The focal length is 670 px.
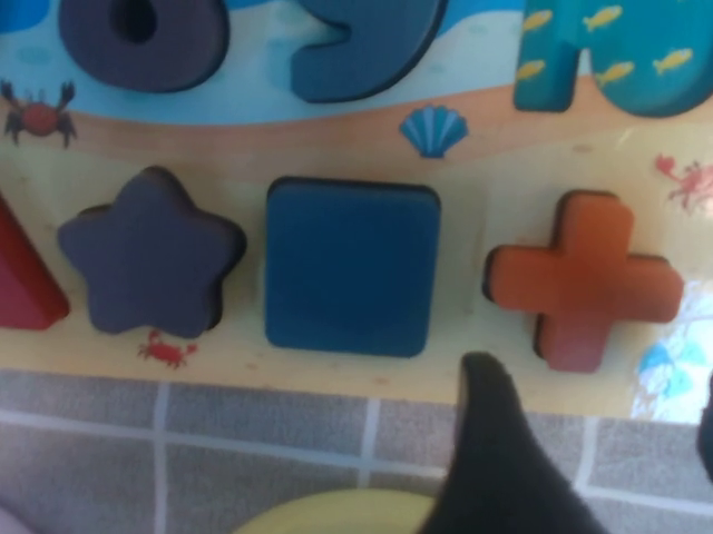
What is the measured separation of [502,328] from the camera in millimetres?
141

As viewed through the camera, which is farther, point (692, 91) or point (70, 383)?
point (70, 383)

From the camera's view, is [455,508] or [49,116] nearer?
[455,508]

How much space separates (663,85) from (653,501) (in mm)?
92

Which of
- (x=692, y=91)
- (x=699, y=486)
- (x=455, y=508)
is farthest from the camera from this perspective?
(x=699, y=486)

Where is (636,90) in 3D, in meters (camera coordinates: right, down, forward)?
(0.053, -0.034, 0.124)

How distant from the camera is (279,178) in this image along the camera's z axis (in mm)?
133

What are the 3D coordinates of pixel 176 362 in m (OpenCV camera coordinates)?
(-0.038, 0.019, 0.149)

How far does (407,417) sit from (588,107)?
2.98 inches

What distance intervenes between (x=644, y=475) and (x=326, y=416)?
7.2 cm

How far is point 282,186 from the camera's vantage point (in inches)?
5.10

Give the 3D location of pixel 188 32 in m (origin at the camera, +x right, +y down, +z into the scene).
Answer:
(-0.029, -0.044, 0.122)

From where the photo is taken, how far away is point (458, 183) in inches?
5.18

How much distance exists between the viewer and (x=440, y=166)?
131 mm

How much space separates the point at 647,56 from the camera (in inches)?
4.80

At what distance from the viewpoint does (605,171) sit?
12.9cm

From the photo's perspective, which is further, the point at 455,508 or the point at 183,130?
the point at 183,130

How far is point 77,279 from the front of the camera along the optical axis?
5.64 inches

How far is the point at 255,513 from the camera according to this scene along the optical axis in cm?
16.3

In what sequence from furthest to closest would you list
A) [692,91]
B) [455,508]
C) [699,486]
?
[699,486], [692,91], [455,508]

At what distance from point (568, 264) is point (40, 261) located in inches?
4.20

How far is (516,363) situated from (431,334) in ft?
0.062

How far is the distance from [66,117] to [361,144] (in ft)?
0.192
